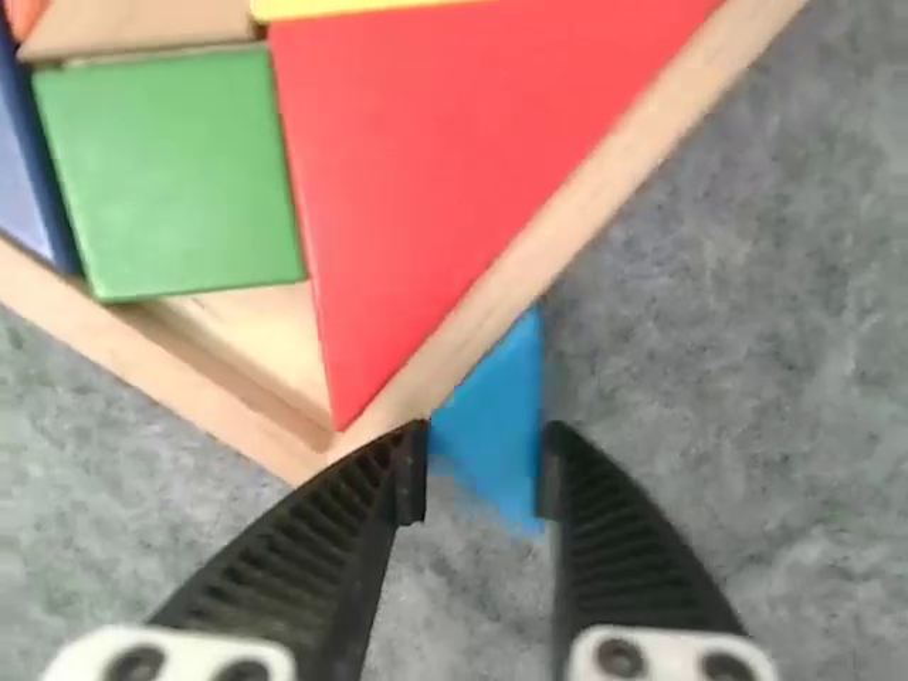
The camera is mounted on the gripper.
The move from the red triangle at (x=436, y=121) to the blue triangle at (x=484, y=433) in camera left/right, up/down and forward/back is 0.008 metres right, 0.051 metres down and 0.020 metres forward.
In the camera's frame, moving the blue triangle at (x=484, y=433) to where the green square at (x=168, y=148) is takes 0.050 metres left, 0.047 metres up and 0.018 metres back.
